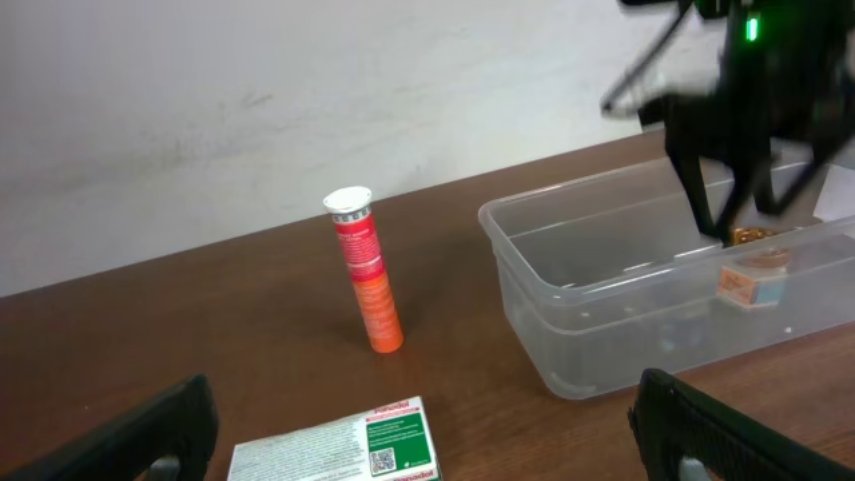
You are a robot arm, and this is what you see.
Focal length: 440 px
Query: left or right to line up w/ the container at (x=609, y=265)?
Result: It's right for the container at (x=609, y=265).
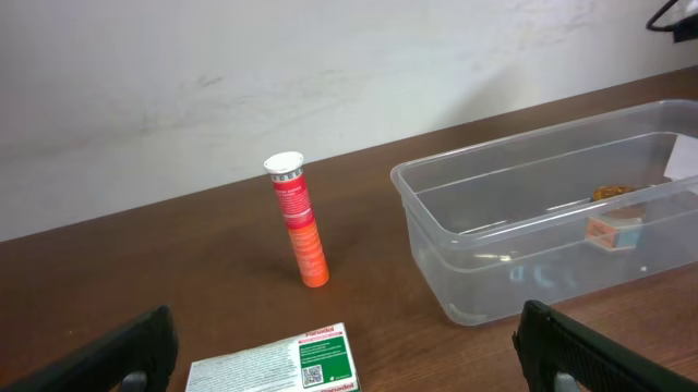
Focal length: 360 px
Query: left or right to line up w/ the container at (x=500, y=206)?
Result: It's right for the container at (x=500, y=206).
